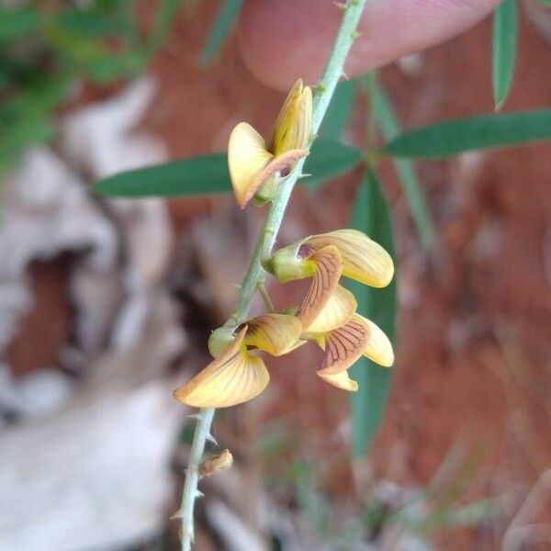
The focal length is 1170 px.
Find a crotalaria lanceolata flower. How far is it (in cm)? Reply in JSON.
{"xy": [273, 156], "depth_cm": 13.9}
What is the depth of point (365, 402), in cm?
20.9
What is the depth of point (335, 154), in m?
0.21
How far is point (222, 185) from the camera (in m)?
0.20
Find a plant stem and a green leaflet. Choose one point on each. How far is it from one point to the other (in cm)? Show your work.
Plant stem: pixel (193, 476), depth ≈ 13.8 cm
Green leaflet: pixel (375, 311), depth ≈ 19.5 cm
Difference in the image plane ≈ 3.2 cm
Depth difference = 19.5 − 13.8 = 5.7 cm
Total distance = √(difference in the image plane² + depth difference²) = √(3.2² + 5.7²) = 6.5 cm
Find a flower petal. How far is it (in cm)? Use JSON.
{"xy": [226, 379], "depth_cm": 13.5}
